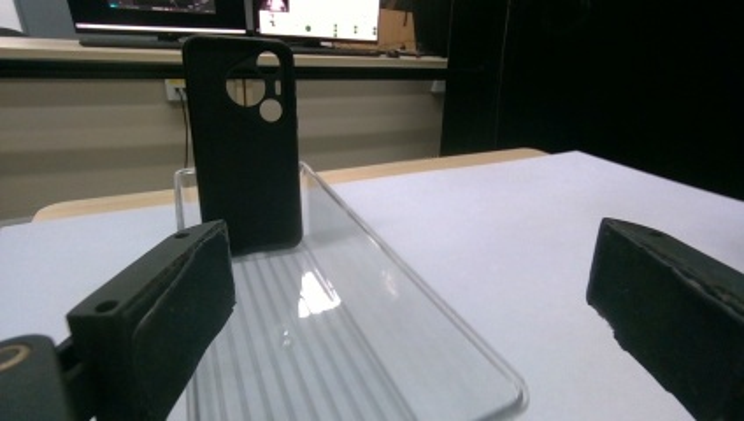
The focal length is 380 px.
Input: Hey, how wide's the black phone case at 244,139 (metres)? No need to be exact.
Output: approximately 0.08 metres
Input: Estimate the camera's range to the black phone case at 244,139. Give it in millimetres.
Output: approximately 292 millimetres
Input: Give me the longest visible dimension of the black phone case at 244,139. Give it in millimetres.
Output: approximately 164 millimetres
